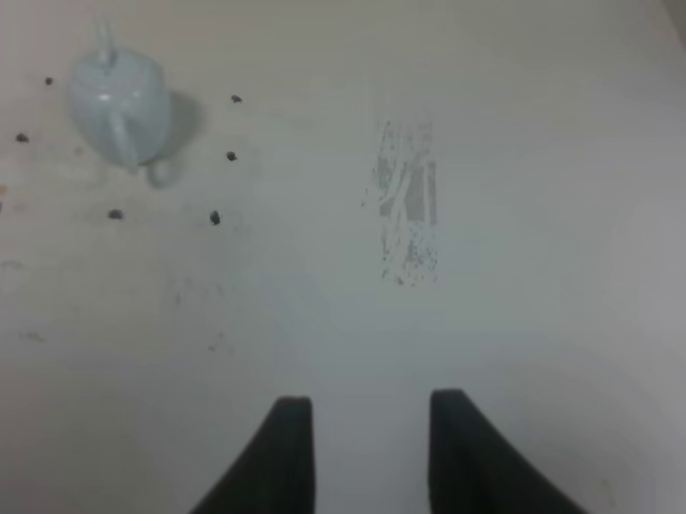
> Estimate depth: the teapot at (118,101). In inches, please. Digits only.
17.5
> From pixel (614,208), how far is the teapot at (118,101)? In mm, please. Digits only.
366
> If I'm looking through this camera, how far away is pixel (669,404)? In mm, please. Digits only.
393
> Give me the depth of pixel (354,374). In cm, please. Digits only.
39.8
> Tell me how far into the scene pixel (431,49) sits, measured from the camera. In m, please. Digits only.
0.602
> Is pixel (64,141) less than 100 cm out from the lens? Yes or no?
Yes.
